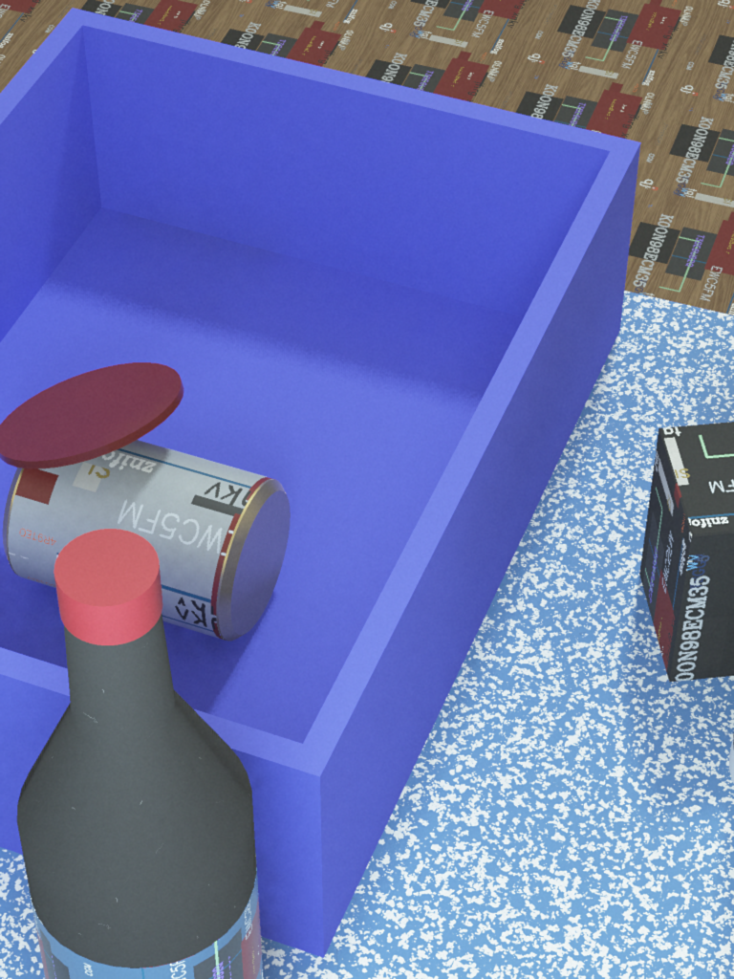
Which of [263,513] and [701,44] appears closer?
[263,513]

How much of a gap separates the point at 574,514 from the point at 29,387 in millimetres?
279

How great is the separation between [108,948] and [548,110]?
193.8 centimetres

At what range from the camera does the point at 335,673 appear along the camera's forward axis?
39.88 inches

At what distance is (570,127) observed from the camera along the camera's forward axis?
1.095 metres

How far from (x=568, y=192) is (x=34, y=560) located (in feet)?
1.038

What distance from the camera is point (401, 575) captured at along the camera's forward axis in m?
0.897

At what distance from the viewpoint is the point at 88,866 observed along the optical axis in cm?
71.0

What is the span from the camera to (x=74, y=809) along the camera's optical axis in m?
0.705

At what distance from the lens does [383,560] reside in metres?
1.059

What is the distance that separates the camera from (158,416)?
38.70 inches

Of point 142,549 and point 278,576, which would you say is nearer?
point 142,549

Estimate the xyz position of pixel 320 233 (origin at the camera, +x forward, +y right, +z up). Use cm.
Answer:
(119.0, -2.4, 13.3)

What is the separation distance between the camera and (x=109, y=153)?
3.960 feet

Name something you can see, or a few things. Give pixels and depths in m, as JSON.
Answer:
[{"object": "bottle", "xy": [135, 795], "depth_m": 0.698}]

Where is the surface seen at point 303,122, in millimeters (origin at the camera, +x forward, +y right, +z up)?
(1142, -32, 183)

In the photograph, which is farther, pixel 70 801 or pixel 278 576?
pixel 278 576

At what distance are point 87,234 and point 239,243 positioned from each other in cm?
8.1
